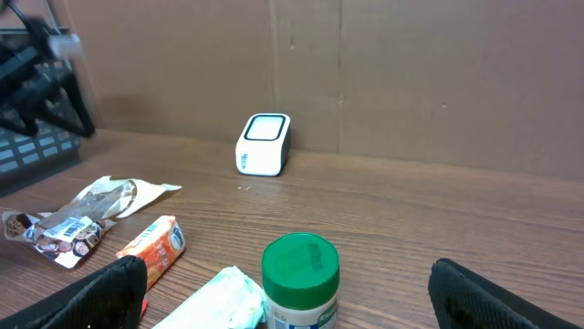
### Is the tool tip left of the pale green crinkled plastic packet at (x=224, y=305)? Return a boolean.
False

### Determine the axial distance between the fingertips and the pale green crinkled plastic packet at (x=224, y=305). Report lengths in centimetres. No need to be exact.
Close to 12 centimetres.

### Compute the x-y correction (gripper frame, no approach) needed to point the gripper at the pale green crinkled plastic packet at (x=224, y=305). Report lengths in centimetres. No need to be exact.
Shift 6 centimetres to the left and 16 centimetres down.

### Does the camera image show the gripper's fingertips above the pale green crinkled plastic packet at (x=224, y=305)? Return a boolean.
True.

